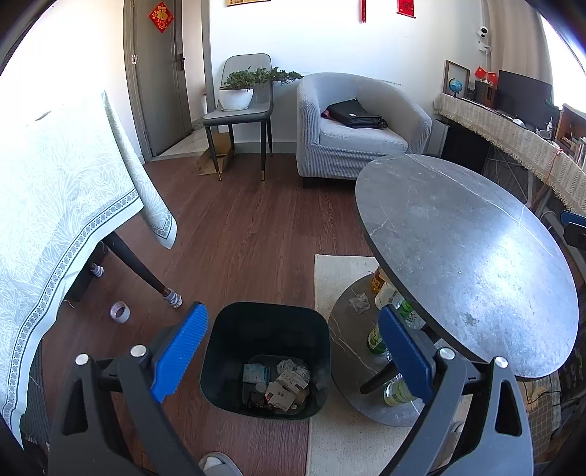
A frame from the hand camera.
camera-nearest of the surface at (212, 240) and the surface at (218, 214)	The surface at (212, 240)
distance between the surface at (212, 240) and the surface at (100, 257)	652 mm
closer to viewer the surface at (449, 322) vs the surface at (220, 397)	The surface at (449, 322)
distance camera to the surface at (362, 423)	442 mm
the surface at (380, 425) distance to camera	427 mm
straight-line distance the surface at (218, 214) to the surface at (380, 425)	1139 mm
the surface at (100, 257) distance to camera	854 mm
